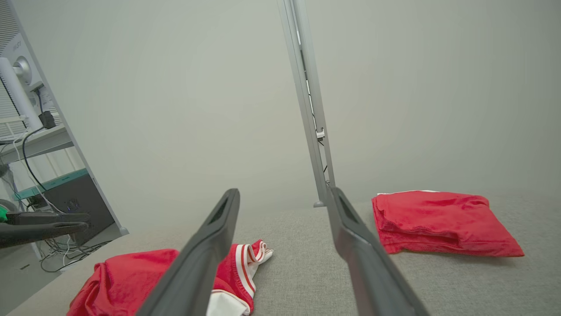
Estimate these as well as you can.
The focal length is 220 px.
the surface at (242,127)–the surface at (356,21) distance:
46.2 centimetres
larger camera distance the surface at (356,21) or the surface at (242,127):
the surface at (242,127)
the surface at (193,208) depth (from camera):
90.8 centimetres
the surface at (97,274) depth (from camera):
23.1 centimetres
measured depth of the surface at (230,172):
81.5 centimetres
farther one between the surface at (47,42) and the surface at (455,253):
the surface at (47,42)
direct distance the surface at (193,208)–the surface at (455,253):
86.8 centimetres
